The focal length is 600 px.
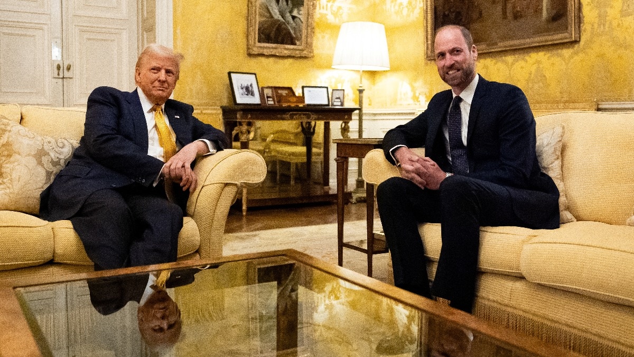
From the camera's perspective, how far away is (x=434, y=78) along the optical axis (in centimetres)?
566

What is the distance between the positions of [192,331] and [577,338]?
47.2 inches

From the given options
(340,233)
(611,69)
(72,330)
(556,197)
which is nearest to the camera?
(72,330)

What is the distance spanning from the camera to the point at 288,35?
5.90m

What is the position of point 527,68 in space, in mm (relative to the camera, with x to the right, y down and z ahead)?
(1643, -858, 4711)

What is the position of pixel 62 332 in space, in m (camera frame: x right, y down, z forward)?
(-0.57, 0.35, 1.36)

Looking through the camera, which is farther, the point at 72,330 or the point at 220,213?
the point at 220,213

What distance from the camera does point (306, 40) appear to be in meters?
6.01

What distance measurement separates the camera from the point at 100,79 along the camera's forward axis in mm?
5512

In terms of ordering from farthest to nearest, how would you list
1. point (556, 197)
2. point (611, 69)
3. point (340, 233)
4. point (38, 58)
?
point (38, 58), point (611, 69), point (340, 233), point (556, 197)

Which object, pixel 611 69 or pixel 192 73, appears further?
pixel 192 73

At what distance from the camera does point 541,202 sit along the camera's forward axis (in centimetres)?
230

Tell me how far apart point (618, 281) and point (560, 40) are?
10.1 feet

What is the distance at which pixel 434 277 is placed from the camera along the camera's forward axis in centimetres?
227

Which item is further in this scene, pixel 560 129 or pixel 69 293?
pixel 560 129

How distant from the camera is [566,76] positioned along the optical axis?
4.41 meters

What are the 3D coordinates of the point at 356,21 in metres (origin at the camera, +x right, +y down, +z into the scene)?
(0.40, -1.60, 6.16)

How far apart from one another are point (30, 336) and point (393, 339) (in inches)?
30.4

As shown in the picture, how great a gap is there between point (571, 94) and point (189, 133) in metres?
2.92

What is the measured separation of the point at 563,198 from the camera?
245cm

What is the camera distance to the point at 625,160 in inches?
94.6

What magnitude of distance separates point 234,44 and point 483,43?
225 cm

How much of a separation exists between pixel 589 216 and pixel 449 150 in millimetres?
627
